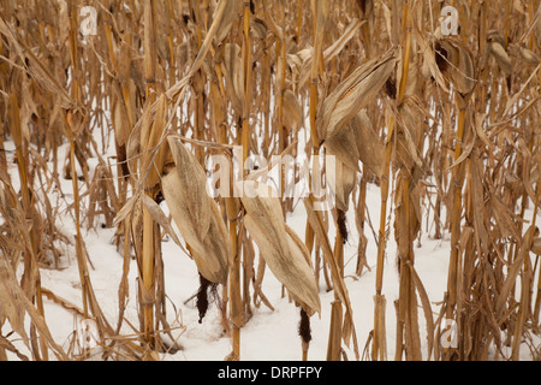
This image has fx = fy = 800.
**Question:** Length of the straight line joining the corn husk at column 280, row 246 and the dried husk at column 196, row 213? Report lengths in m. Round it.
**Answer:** ~0.14 m

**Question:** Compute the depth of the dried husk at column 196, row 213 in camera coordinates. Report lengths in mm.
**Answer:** Approximately 1233 mm.

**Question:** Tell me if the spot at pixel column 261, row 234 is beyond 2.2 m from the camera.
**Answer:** nope

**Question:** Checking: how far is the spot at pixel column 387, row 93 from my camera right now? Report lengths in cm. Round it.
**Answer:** It's 164 cm away.

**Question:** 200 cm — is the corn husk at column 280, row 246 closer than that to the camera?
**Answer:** yep

